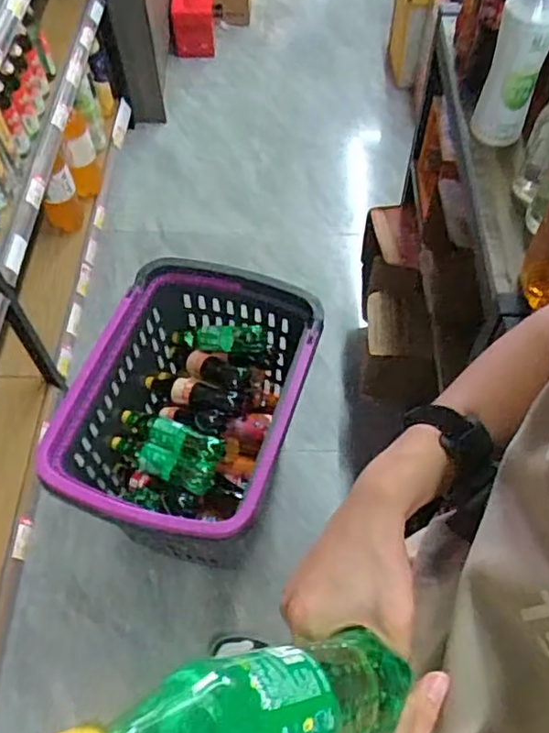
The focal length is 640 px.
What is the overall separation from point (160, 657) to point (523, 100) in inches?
51.38

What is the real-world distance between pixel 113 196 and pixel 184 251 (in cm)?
30.4

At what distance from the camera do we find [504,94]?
40.85 inches

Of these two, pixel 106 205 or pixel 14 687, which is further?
pixel 106 205

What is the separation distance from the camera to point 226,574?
1502mm

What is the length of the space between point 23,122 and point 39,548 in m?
1.036

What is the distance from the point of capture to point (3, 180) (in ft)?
4.865

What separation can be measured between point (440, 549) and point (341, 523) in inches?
4.17

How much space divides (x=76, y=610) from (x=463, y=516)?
49.64 inches

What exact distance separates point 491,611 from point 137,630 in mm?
1190

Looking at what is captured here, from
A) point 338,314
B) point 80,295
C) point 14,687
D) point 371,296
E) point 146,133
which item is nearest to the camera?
point 14,687

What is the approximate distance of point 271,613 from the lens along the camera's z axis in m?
1.472

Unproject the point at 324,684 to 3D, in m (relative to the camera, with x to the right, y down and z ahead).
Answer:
(0.026, 0.163, 0.322)

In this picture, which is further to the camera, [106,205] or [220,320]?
[106,205]

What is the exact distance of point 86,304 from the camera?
6.377 ft

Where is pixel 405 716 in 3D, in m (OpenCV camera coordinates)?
(0.078, 0.206, 0.369)

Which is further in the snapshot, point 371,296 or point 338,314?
point 338,314

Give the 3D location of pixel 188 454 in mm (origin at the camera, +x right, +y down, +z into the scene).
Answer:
(-189, 194, 1405)

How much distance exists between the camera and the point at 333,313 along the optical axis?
86.13 inches

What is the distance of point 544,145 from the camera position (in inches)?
37.91

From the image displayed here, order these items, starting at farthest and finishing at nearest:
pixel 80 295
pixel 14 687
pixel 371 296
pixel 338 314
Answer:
pixel 338 314
pixel 80 295
pixel 371 296
pixel 14 687

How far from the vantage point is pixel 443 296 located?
1.230 meters

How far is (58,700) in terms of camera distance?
1.301 metres
